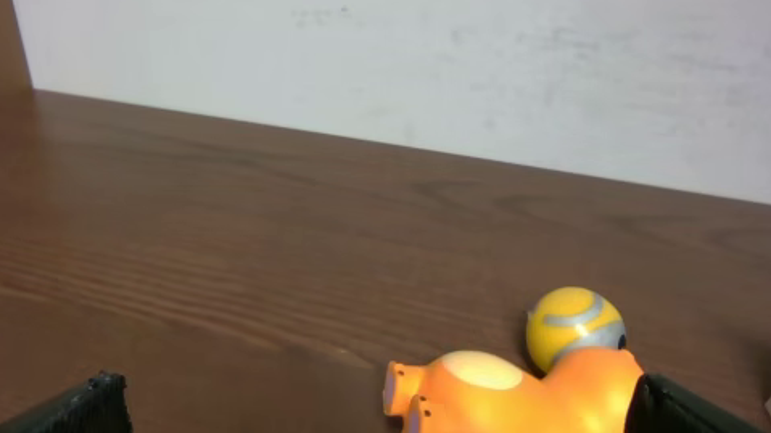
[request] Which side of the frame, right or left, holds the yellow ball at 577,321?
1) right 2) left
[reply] 1
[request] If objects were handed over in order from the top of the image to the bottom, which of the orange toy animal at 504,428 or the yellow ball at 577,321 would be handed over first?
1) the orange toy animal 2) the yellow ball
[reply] 2
